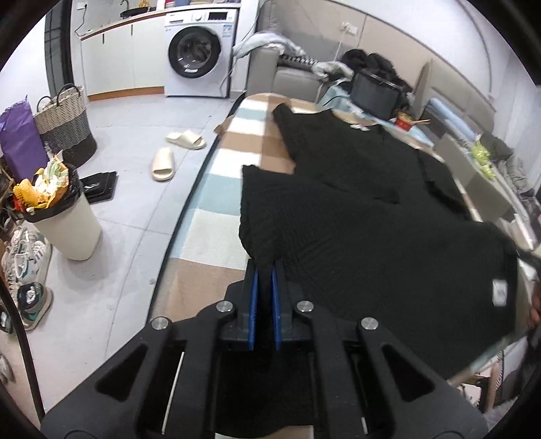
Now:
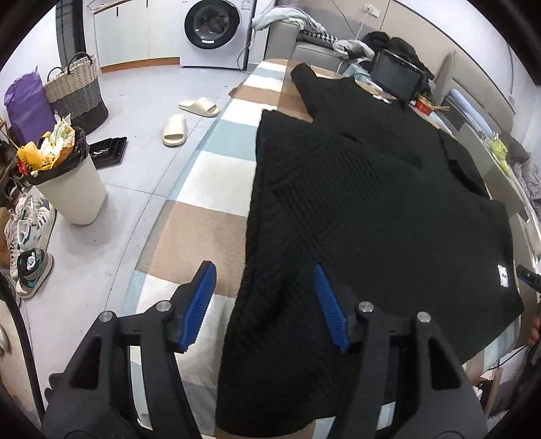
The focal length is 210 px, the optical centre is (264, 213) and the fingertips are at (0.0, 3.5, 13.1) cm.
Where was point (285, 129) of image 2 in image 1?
[267, 185]
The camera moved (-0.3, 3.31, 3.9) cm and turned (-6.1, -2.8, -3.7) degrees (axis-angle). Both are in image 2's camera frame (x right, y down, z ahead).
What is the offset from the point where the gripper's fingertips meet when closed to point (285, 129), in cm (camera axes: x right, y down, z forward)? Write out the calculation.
Match in image 1: (267, 185)
Lens distortion: too large to triangulate
Depth ≈ 19.5 cm
Right of the camera ≈ 2.1 cm
Down from the camera ≈ -8.3 cm
Offset = (right, down, depth) - fingertips = (2.1, -8.3, 19.5) - (0.0, 3.5, 13.1) = (2.1, -11.8, 6.4) cm
Between the fingers? no
